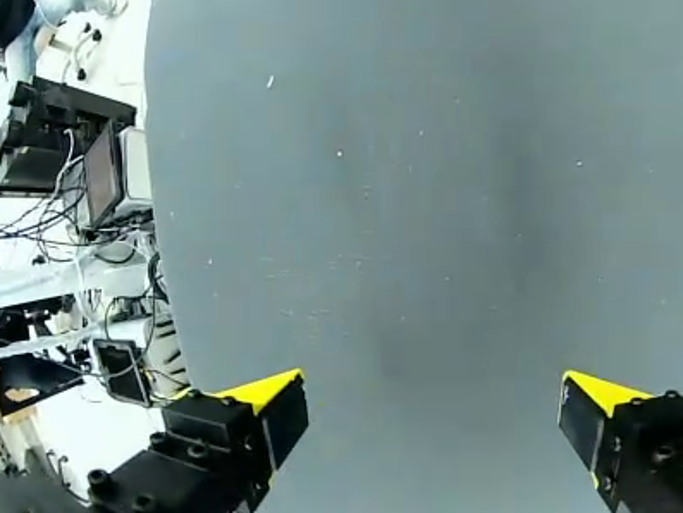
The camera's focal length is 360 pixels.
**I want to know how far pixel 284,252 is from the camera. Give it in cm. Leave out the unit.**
24.0

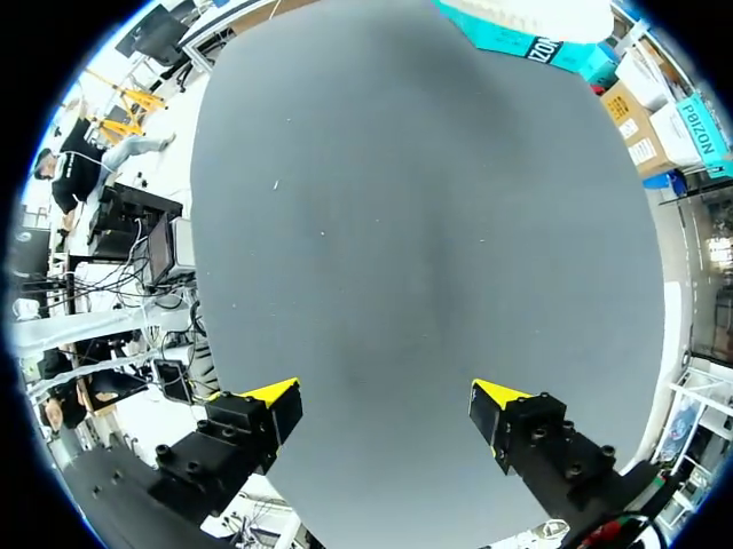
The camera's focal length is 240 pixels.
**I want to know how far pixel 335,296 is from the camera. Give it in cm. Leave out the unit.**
21.8

